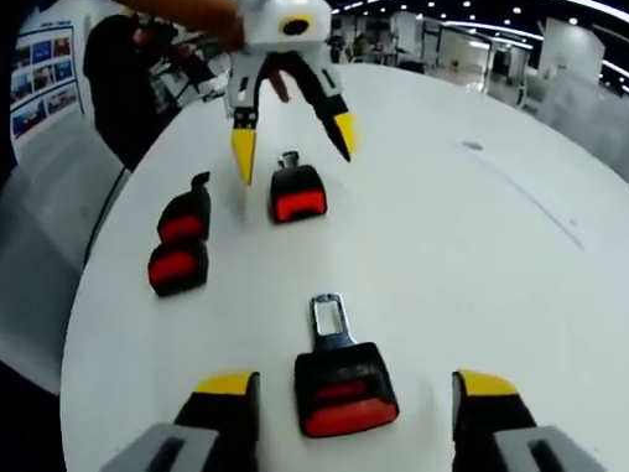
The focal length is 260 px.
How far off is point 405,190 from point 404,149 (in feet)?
0.381

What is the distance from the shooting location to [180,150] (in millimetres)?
462

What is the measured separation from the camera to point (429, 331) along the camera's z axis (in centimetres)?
15.0

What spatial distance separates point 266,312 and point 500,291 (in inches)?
7.05

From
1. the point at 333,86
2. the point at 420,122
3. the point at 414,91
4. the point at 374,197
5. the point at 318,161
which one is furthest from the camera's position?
the point at 414,91

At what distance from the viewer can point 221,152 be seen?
40.4 centimetres

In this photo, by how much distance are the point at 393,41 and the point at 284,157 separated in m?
6.112

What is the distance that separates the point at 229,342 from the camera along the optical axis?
159mm

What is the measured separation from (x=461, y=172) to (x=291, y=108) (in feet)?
1.411

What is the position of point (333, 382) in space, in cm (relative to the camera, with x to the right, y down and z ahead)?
(0.7, 6.2, 10.0)

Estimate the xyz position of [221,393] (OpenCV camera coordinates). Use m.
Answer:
(-0.038, 0.059, 0.084)

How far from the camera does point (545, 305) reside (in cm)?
14.4

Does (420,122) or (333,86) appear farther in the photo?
(420,122)

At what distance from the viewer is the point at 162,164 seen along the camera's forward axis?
42.4 centimetres

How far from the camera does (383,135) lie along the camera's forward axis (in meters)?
0.395

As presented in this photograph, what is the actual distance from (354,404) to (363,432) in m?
0.040

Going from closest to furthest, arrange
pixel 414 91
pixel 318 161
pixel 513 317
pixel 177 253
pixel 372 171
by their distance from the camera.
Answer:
pixel 513 317, pixel 177 253, pixel 372 171, pixel 318 161, pixel 414 91

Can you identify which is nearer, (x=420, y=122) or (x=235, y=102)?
(x=235, y=102)

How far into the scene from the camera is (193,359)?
0.493ft

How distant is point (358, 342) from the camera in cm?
15.2

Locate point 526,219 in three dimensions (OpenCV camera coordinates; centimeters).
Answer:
(23.5, -2.4, 22.2)

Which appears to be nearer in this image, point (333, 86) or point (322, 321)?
point (322, 321)

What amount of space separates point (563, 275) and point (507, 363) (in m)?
0.127
